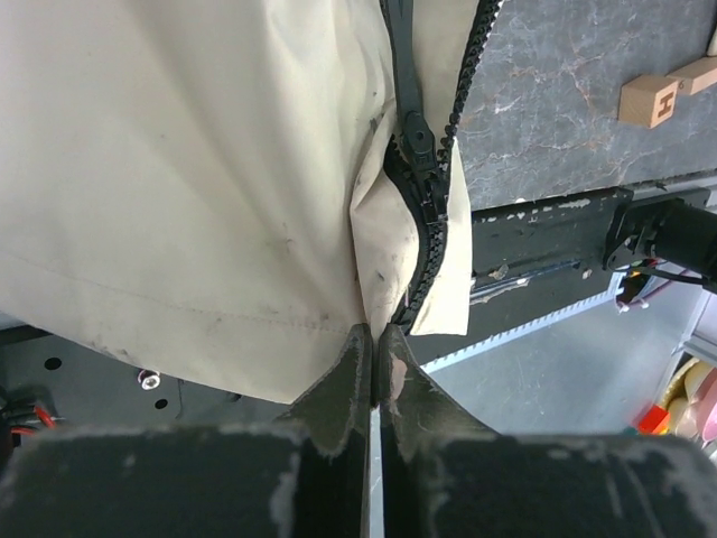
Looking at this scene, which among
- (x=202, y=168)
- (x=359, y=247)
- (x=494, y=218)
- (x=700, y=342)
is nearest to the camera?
(x=359, y=247)

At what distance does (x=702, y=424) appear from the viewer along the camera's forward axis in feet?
2.709

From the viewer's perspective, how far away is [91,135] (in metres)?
0.167

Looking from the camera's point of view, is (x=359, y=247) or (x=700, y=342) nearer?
(x=359, y=247)

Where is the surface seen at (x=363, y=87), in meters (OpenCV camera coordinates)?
(0.002, -0.051, 0.136)

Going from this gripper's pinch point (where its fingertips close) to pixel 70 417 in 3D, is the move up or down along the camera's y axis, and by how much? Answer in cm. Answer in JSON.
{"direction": "down", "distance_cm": 5.0}

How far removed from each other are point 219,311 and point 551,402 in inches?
19.23

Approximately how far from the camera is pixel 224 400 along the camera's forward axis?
27.4 cm

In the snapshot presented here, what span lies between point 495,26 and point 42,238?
0.255 m

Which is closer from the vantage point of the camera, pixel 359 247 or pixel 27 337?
pixel 359 247

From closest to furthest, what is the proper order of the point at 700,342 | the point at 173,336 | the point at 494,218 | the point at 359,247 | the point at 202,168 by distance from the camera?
the point at 359,247
the point at 202,168
the point at 173,336
the point at 494,218
the point at 700,342

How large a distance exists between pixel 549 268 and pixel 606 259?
0.091 metres

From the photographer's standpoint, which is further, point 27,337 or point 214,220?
point 27,337

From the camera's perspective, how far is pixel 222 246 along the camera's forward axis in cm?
18.1

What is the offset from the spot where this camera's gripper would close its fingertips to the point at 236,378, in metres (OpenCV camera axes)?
(-0.052, 0.023, 0.038)

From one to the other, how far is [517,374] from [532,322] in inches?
2.53

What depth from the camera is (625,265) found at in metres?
0.495

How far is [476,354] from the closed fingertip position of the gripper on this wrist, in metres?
0.291

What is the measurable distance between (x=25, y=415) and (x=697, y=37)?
554 millimetres

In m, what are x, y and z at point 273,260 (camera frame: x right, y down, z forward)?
(-0.029, -0.003, 0.172)

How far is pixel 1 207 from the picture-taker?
0.167 metres

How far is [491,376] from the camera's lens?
17.67 inches

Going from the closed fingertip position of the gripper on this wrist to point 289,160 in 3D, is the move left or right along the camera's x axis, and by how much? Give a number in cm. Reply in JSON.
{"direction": "left", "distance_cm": 2.6}

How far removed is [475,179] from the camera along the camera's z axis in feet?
1.067

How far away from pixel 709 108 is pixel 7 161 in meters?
0.590

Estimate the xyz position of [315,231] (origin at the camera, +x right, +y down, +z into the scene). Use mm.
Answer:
(-13, -11, 146)

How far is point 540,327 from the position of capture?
462 millimetres
